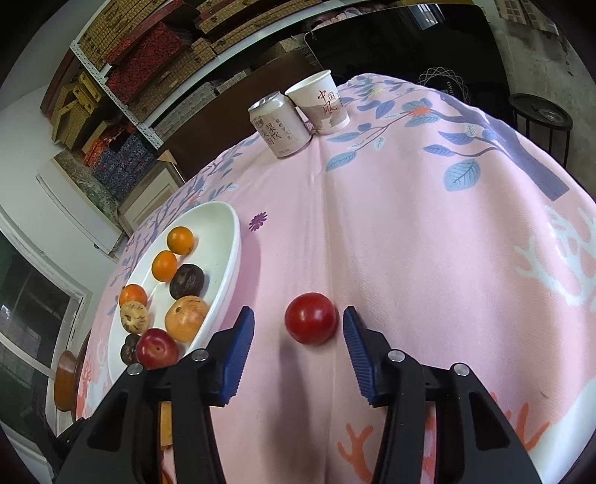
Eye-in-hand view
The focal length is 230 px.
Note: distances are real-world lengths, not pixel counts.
Please give distance of the point at (376, 397) from the point at (335, 297).
88 mm

How far do you reckon the point at (478, 353) is from the point at (473, 326)?
14 mm

By what amount is the point at (364, 98) deeper than the point at (414, 344)?
210 mm

